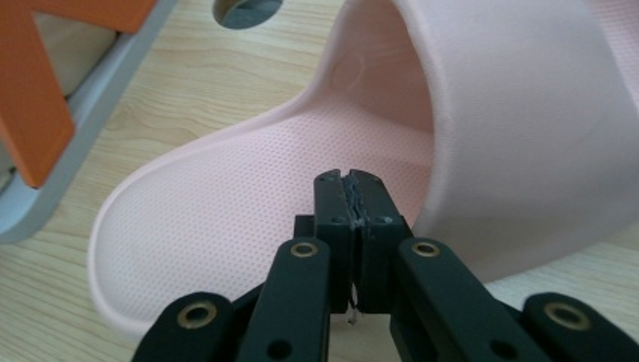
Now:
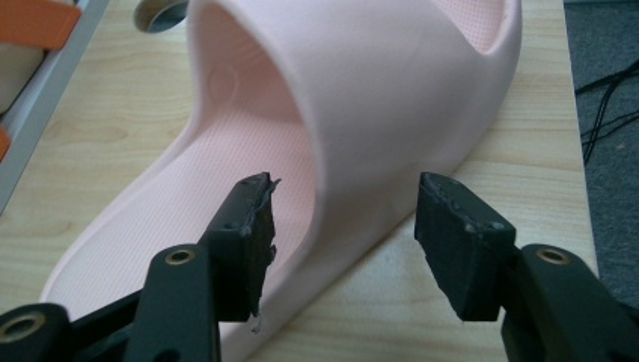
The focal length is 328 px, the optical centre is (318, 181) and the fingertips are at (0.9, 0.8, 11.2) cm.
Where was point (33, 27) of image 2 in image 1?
[108, 7]
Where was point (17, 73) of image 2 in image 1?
[87, 54]
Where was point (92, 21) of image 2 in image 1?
[168, 5]
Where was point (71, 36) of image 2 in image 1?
[147, 21]
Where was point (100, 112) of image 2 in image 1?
[171, 109]
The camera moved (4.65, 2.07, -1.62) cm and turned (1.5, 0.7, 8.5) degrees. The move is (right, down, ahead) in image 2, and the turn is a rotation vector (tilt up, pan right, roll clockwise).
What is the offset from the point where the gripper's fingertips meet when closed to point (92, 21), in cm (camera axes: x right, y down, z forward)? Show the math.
In image 1: (168, 5)
Lens distortion: small
Corrected for the turn = (168, 5) rotated by (-1.5, -0.7, -8.5) degrees = (141, 39)
Disparity in x = 141 - 92 = 49 px
Pixels from centre = 141 - 318 = -177 px
Depth = (focal length * move right - pixels from centre * move ahead) / disparity = (328 * 4.65 - (-177) * (-1.62)) / 49 = (1525.2 - 286.74) / 49 = 1238.46 / 49 = 25.3 cm
Right of the camera ~ -17.6 cm
Down from the camera ~ -12.5 cm
From the fingertips = (right, down, depth) - fingertips = (-17.6, -12.5, 25.3) - (0.9, 0.8, 11.2) = (-18.5, -13.3, 14.1) cm
Would closing now pinch that exact spot? no
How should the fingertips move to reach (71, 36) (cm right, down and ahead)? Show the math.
In image 1: (147, 21)
Lens distortion: small
Corrected for the turn = (147, 21) rotated by (-1.5, -0.7, -8.5) degrees = (123, 57)
Disparity in x = 123 - 71 = 52 px
Pixels from centre = 123 - 318 = -195 px
Depth = (focal length * move right - pixels from centre * move ahead) / disparity = (328 * 4.65 - (-195) * (-1.62)) / 52 = (1525.2 - 315.9) / 52 = 1209.3 / 52 = 23.3 cm
Right of the camera ~ -17.7 cm
Down from the camera ~ -10.4 cm
From the fingertips = (right, down, depth) - fingertips = (-17.7, -10.4, 23.3) - (0.9, 0.8, 11.2) = (-18.6, -11.2, 12.1) cm
Would closing now pinch that exact spot? no
